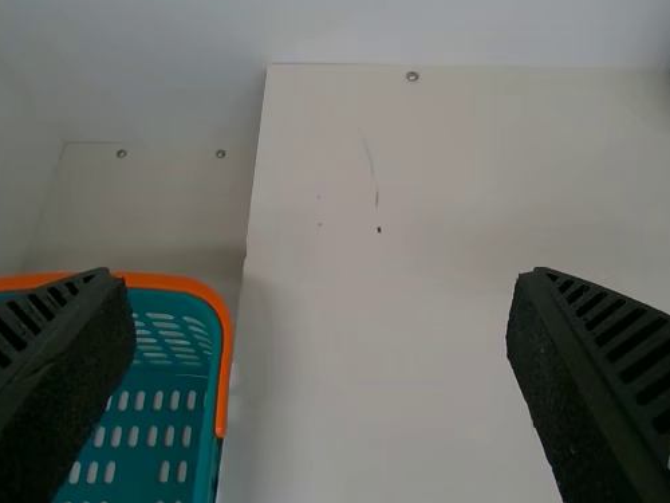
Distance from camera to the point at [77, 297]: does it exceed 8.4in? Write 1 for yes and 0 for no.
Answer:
0
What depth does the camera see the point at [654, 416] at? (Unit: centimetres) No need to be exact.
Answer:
I'd say 7cm.
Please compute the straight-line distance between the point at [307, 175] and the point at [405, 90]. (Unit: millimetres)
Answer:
157mm or so.
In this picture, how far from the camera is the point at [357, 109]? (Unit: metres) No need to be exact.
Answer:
0.57m, roughly.
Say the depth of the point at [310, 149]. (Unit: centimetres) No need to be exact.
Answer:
Approximately 55cm.
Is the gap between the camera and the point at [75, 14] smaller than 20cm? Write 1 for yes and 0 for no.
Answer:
0
